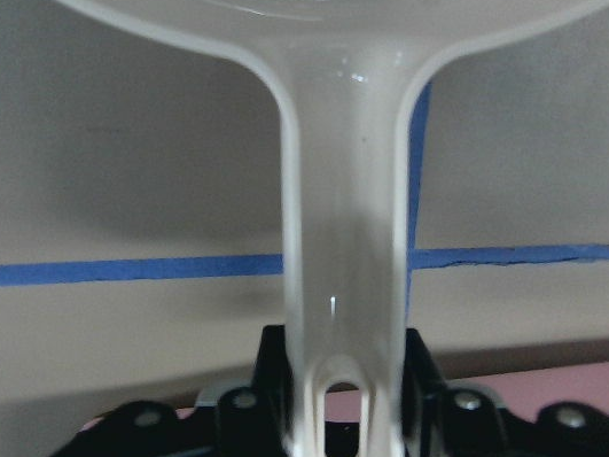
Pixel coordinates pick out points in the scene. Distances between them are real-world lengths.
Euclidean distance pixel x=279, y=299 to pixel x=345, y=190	9 cm
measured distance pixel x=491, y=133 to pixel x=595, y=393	13 cm
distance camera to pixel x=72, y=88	18 cm
